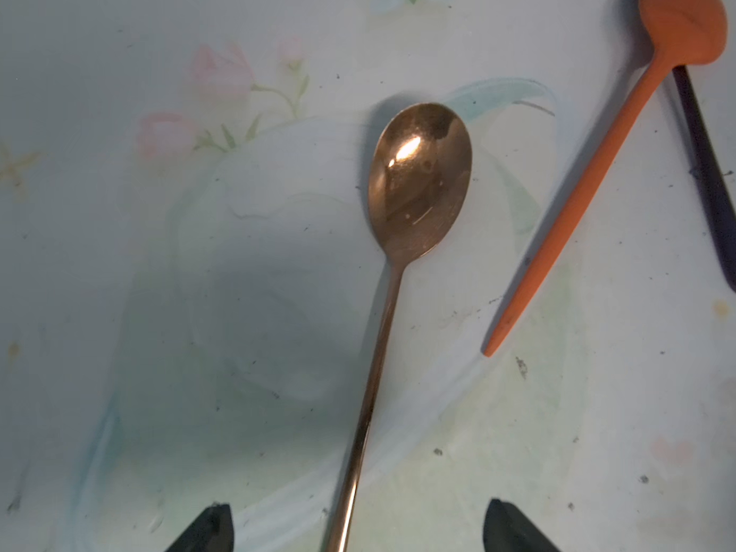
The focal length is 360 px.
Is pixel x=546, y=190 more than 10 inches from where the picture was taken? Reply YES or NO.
NO
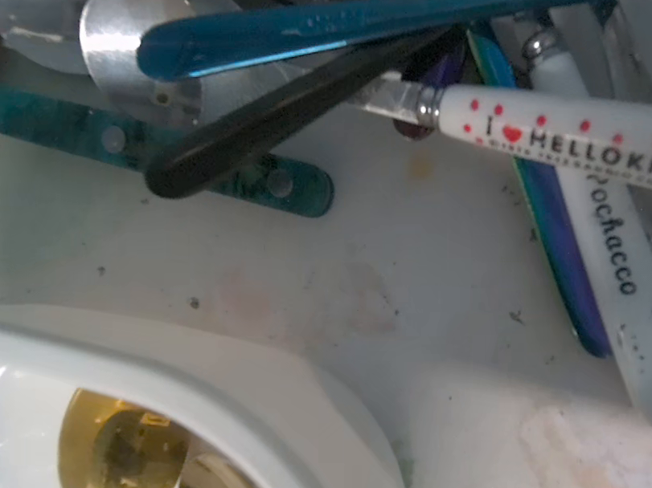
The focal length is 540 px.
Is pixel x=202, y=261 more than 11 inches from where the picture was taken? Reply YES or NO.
NO
